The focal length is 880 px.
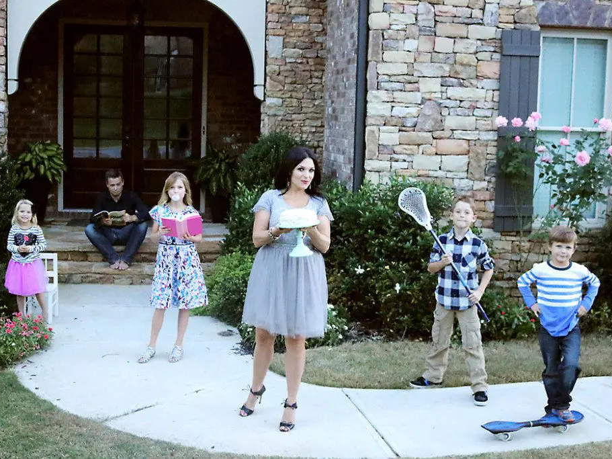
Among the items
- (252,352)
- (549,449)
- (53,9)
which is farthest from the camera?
(53,9)

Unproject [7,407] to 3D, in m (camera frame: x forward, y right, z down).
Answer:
(5.49, -1.86, 1.11)

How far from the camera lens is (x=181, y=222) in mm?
6609

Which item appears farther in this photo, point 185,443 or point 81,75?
point 81,75

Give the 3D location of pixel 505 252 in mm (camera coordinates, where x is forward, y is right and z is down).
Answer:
(8760, 1977, 226)

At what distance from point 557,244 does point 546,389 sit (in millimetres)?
889

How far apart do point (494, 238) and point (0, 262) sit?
483 centimetres

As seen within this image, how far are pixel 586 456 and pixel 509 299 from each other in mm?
3693

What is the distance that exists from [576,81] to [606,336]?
2.57m

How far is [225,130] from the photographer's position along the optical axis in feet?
40.6

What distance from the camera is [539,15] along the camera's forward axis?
8.50m

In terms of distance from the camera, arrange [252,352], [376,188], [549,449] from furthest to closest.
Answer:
[376,188] > [252,352] > [549,449]

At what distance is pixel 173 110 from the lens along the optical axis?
40.5ft

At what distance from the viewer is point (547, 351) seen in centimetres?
536

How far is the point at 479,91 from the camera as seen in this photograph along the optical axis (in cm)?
857

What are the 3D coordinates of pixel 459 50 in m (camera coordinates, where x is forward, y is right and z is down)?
(8.51, 1.48, -1.73)

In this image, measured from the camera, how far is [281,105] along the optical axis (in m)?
10.6

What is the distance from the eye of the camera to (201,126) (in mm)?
12352

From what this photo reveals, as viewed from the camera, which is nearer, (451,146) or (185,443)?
(185,443)

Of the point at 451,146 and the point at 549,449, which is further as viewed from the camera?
the point at 451,146

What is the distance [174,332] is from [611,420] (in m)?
3.66

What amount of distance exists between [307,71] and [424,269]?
381 centimetres

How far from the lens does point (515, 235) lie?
8.77m
